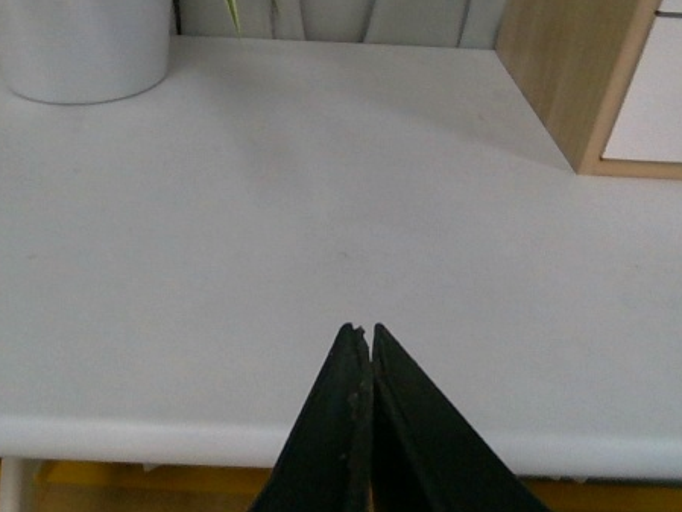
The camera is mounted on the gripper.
- Which has the larger distance to the camera, the spot at column 577, row 420 or the spot at column 251, row 281?
- The spot at column 251, row 281
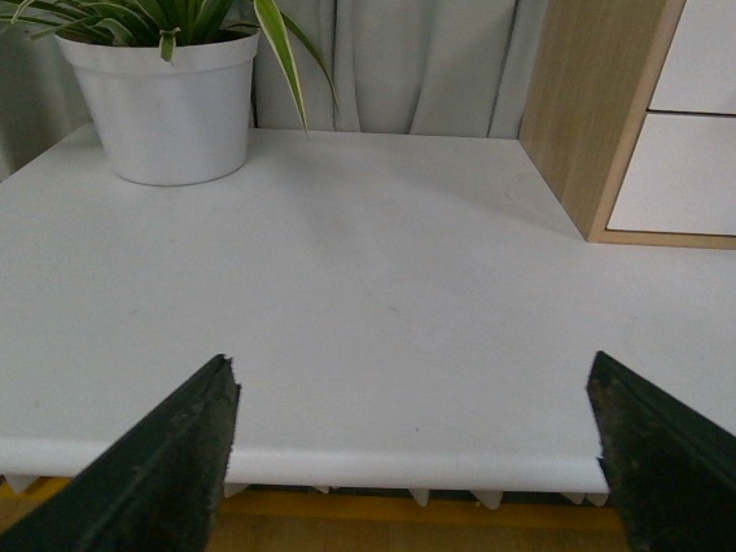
- Which has the larger distance to the camera, the spot at column 684, row 204 or the spot at column 161, row 193?
- The spot at column 161, row 193
